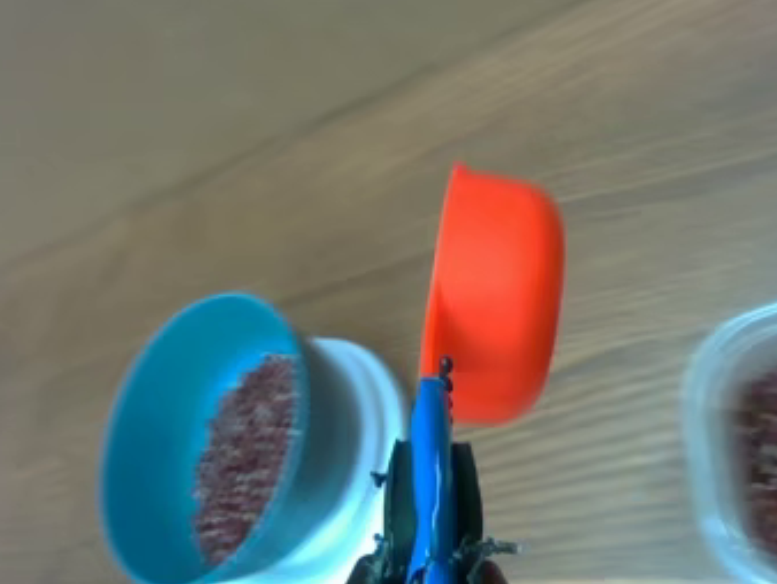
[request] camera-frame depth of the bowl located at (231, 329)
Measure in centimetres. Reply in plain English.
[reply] It's roughly 46.8 centimetres from the lens.
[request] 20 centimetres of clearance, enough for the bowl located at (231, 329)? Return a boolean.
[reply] True
